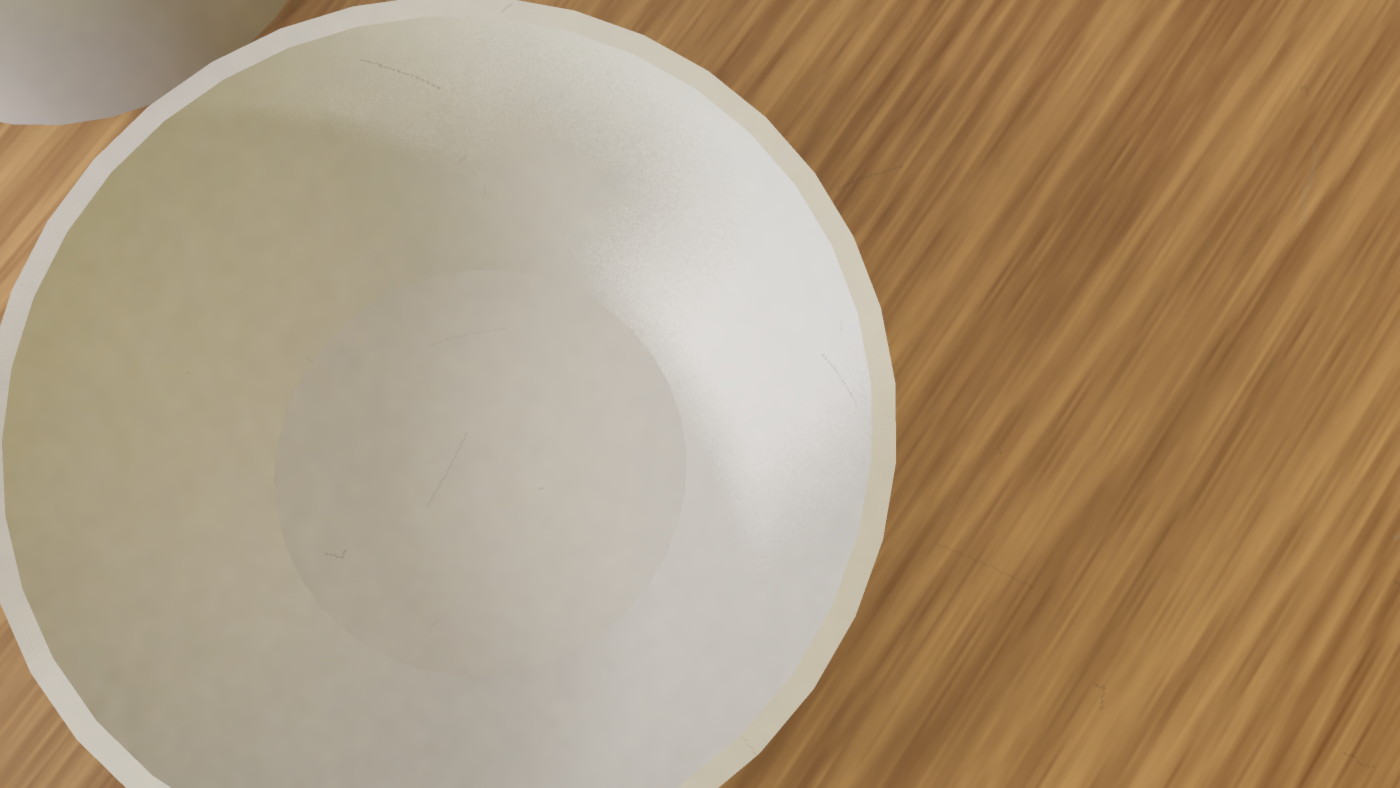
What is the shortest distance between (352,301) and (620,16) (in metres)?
0.064

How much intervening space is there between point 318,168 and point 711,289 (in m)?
0.059

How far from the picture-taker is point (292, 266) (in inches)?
8.49

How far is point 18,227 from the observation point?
0.229 m

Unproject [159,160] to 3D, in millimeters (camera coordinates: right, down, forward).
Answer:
(-71, -31, 194)

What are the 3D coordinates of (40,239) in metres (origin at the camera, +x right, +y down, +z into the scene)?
(-0.083, -0.020, 0.187)

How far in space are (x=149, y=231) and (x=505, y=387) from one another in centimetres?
5.4

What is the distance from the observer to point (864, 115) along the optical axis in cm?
23.4

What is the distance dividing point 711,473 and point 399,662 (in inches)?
2.04

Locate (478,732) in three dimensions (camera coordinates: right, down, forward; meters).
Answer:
(-0.030, 0.046, 0.202)

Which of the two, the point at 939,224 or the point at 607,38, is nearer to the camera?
the point at 607,38

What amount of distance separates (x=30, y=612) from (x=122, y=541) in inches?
0.88

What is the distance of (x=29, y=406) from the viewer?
0.611 ft

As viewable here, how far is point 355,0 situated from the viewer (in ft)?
0.782

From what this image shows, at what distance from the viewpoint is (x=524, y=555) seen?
21.4 cm

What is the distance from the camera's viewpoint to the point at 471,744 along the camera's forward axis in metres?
0.200

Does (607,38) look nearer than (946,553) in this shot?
Yes

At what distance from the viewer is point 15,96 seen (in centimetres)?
22.3

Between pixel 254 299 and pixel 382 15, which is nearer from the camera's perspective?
pixel 382 15

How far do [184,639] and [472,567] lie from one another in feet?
0.132

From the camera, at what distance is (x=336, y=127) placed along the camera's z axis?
0.208 metres
